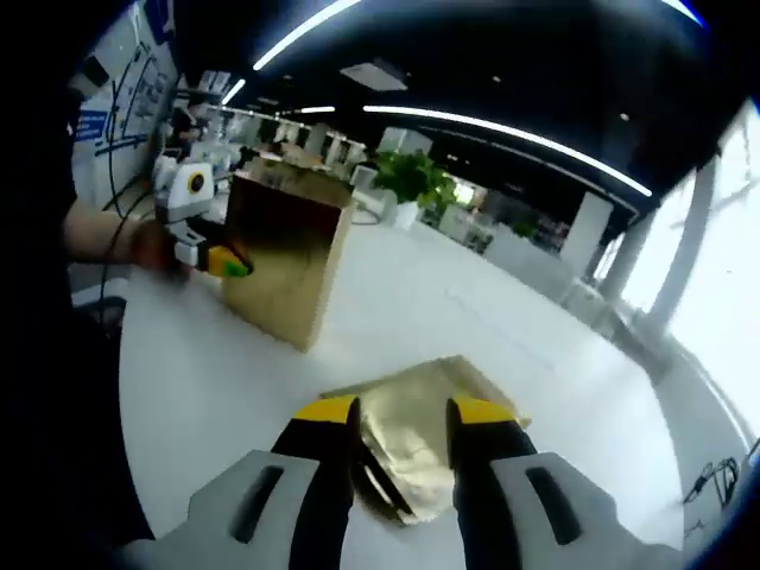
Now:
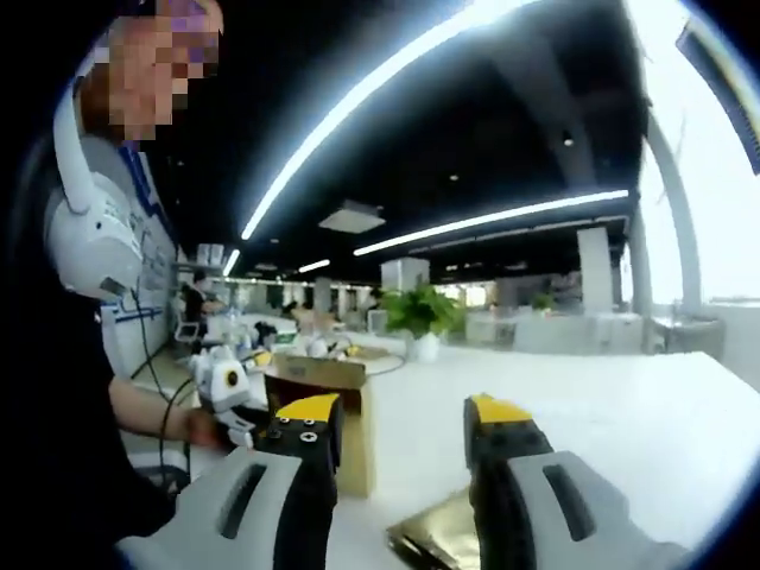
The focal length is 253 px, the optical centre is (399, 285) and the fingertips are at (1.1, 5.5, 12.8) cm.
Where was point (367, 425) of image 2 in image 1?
[332, 263]
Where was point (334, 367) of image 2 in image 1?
[317, 180]
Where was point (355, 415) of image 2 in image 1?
[325, 243]
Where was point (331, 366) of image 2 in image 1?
[314, 178]
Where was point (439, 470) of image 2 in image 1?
[387, 343]
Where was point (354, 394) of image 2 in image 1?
[332, 216]
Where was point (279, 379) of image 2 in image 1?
[250, 181]
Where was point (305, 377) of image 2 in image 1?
[280, 186]
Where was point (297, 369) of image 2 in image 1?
[273, 177]
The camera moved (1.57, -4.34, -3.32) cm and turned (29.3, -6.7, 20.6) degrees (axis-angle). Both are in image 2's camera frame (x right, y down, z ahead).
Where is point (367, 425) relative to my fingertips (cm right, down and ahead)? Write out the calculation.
In image 1: (332, 263)
Lens distortion: too large to triangulate
Depth ~ 23.2 cm
Right of the camera ~ -3.3 cm
Down from the camera ~ 14.6 cm
From the fingertips = (right, down, depth) - fingertips = (-3.3, 14.6, 23.2) - (1.1, 5.5, 12.8) = (-4.4, 9.1, 10.4) cm
Between the fingers? no
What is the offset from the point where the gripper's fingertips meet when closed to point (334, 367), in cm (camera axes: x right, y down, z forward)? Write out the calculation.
In image 1: (317, 180)
Lens distortion: too large to triangulate
Depth ~ 25.0 cm
Right of the camera ~ -6.9 cm
Down from the camera ~ 8.7 cm
From the fingertips = (right, down, depth) - fingertips = (-6.9, 8.7, 25.0) - (1.1, 5.5, 12.8) = (-8.0, 3.2, 12.2) cm
Between the fingers? no
